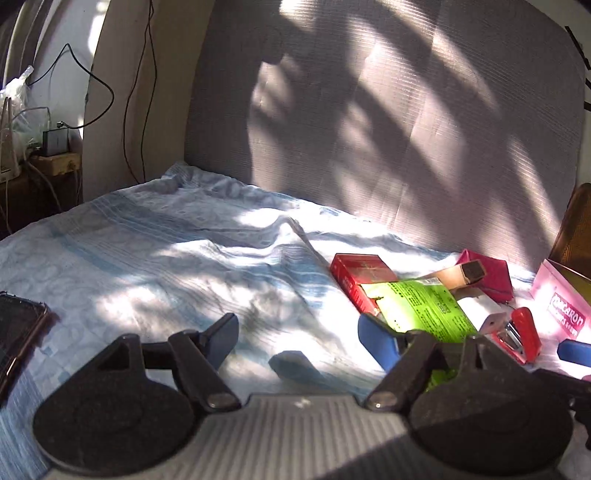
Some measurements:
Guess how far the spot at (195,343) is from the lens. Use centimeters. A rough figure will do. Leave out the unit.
10
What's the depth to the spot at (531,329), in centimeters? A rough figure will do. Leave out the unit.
19
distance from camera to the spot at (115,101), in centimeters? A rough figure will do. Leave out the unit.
40
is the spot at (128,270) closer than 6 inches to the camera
no
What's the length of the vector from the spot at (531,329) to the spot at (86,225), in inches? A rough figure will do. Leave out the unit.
19
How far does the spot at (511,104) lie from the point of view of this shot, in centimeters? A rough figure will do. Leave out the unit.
31
